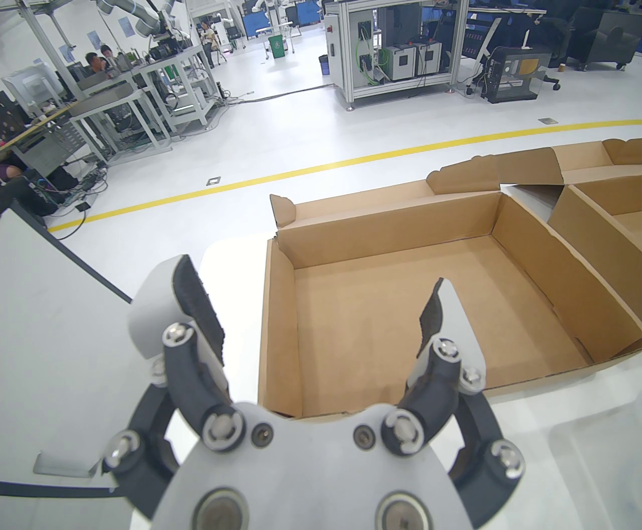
depth reading for pixel x=385, y=125 (cm): 230
camera range to pixel x=438, y=332 (cm): 9
pixel x=146, y=54 distance from viewpoint (cm): 267
pixel x=471, y=117 depth from viewpoint (cm): 214
sensor-to-pixel x=454, y=229 distance (cm): 33
